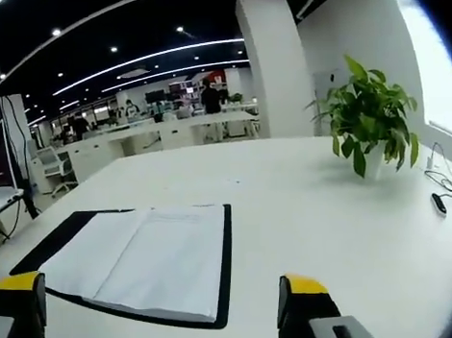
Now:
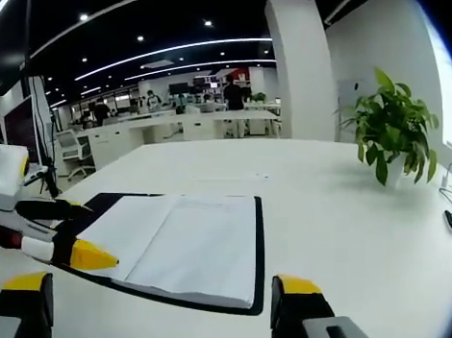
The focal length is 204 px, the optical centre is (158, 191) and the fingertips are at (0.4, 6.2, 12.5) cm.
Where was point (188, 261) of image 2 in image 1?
[152, 277]
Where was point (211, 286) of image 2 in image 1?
[173, 301]
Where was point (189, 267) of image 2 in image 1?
[155, 282]
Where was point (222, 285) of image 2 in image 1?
[184, 300]
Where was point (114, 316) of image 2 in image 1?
[86, 331]
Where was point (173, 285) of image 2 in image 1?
[138, 301]
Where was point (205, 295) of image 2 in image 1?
[167, 311]
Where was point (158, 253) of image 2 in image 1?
[125, 270]
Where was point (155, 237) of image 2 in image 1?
[123, 254]
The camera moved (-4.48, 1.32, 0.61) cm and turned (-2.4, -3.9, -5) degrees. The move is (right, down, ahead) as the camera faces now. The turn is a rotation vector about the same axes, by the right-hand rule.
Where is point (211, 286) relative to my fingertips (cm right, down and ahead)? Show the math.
Same point in image 1: (173, 301)
Lens distortion: too large to triangulate
Estimated depth ≈ 24.2 cm
Right of the camera ≈ 7.0 cm
Down from the camera ≈ 12.6 cm
From the fingertips = (right, down, depth) - fingertips = (7.0, 12.6, 24.2) - (0.4, 6.2, 12.5) = (6.6, 6.4, 11.7) cm
Between the fingers? no
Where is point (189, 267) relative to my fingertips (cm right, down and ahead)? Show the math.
Same point in image 1: (155, 282)
Lens distortion: too large to triangulate
Estimated depth ≈ 28.6 cm
Right of the camera ≈ 4.7 cm
Down from the camera ≈ 11.3 cm
From the fingertips = (right, down, depth) - fingertips = (4.7, 11.3, 28.6) - (0.4, 6.2, 12.5) = (4.3, 5.1, 16.1) cm
Between the fingers? no
